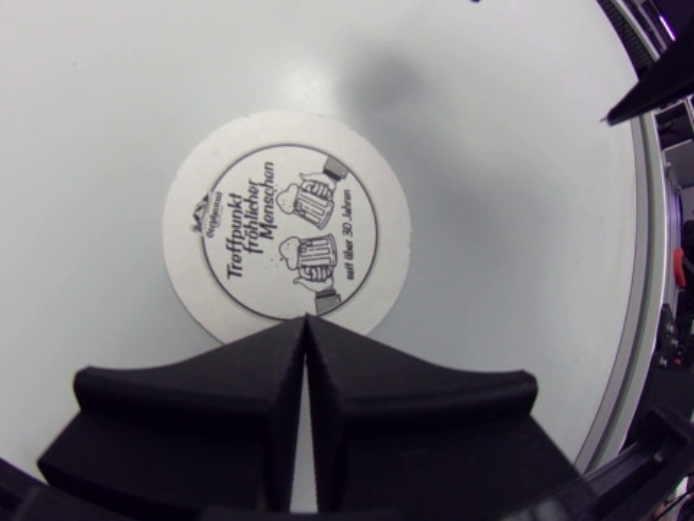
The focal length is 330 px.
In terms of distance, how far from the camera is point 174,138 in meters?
0.113

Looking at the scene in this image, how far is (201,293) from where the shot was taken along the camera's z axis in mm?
114

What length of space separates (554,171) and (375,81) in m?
0.137

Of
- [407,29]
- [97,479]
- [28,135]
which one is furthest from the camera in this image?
[407,29]

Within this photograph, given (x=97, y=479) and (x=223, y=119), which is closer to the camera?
(x=97, y=479)

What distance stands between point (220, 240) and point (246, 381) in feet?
0.235

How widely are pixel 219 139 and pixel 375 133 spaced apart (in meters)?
0.069

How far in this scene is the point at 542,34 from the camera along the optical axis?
21.5 centimetres

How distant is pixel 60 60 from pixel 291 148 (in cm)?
13.5

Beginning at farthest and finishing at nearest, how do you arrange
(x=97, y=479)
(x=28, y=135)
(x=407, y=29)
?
(x=407, y=29) > (x=28, y=135) > (x=97, y=479)

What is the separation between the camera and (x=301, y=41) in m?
0.135

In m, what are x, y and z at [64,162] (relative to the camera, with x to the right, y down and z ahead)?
(-0.118, -0.040, 0.096)

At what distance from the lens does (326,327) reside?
10.9 centimetres

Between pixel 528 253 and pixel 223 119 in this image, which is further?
pixel 528 253

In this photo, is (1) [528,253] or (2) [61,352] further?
(1) [528,253]

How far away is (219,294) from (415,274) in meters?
0.082

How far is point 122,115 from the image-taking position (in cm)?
10.6

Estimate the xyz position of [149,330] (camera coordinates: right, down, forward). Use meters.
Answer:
(-0.073, 0.028, 0.106)

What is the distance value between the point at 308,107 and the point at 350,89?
0.025 metres

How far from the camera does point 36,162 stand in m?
0.091

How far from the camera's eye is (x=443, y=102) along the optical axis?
15.8 cm

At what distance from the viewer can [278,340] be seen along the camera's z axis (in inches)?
3.64

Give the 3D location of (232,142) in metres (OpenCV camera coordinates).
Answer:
(-0.046, -0.048, 0.121)
